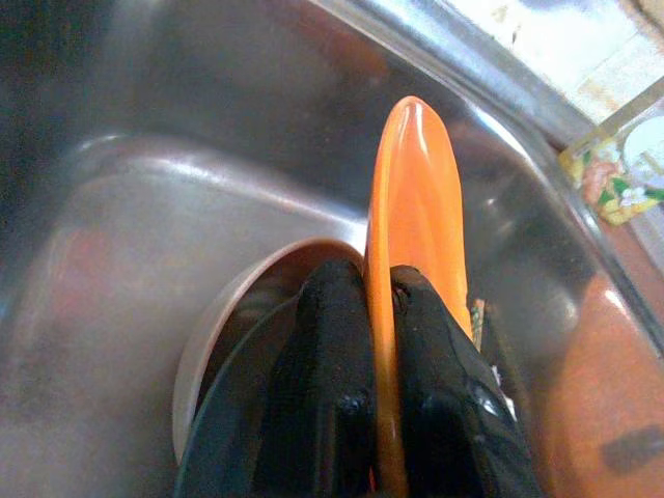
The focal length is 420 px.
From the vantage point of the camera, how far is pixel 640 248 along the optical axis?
37.0cm

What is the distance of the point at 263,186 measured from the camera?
0.322m

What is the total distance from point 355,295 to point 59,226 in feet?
0.742

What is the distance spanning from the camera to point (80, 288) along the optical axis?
0.743 ft

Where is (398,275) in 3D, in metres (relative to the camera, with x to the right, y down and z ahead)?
(0.013, 0.005, 0.085)

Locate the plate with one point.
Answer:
[415, 239]

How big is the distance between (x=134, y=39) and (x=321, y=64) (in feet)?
0.362

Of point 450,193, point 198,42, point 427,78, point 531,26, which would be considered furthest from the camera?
point 531,26

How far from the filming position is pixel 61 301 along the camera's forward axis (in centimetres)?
21.8

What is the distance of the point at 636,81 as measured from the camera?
1.370 feet

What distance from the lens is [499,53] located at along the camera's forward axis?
36.5cm

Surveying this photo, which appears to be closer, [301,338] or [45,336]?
[301,338]

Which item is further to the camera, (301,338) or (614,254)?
(614,254)

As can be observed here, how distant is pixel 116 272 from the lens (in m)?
0.241

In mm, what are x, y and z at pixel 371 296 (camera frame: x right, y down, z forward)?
(7, 8, 75)

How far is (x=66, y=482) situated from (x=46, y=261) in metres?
0.110

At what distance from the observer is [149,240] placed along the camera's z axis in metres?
0.262

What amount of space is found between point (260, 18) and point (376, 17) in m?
0.090
